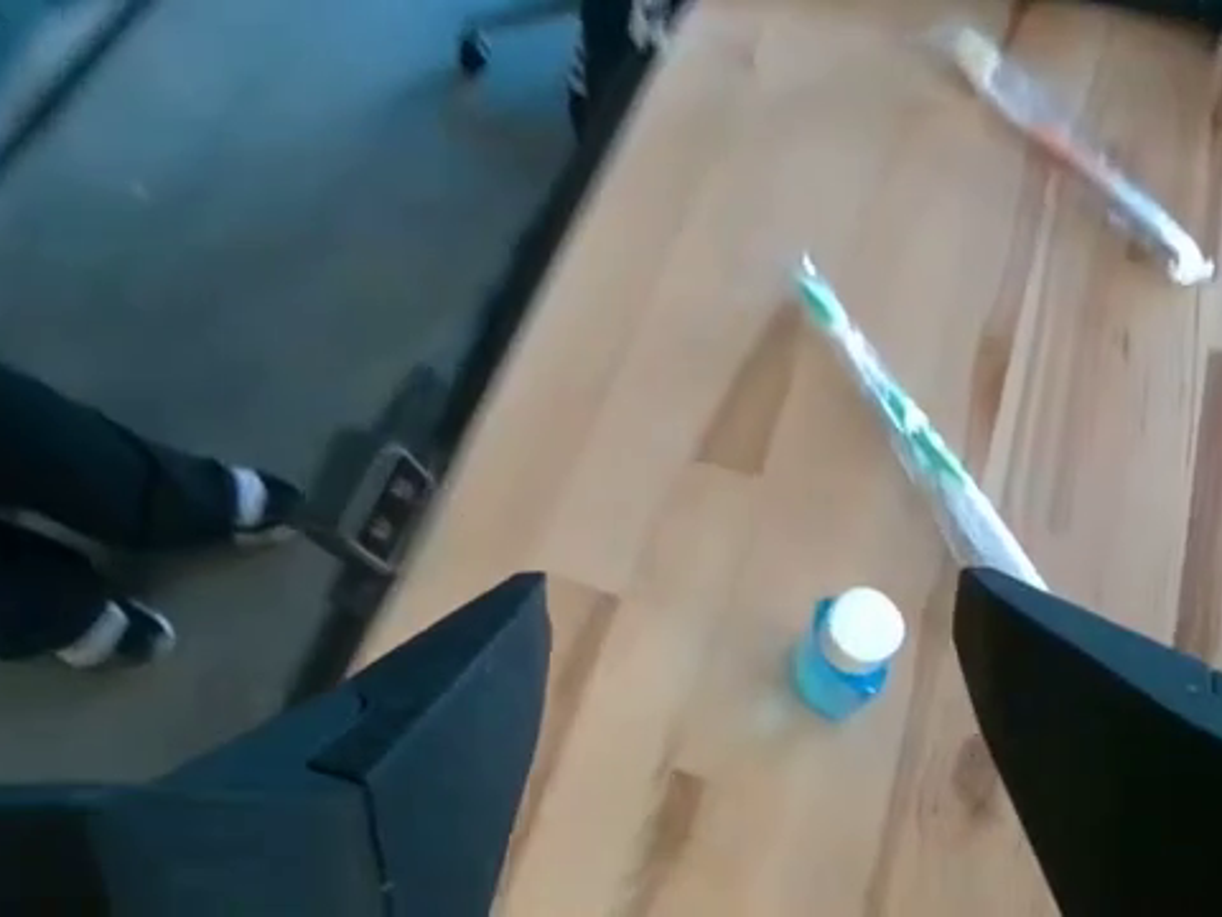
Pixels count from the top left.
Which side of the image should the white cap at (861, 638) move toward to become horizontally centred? left
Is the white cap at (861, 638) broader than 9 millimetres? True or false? true
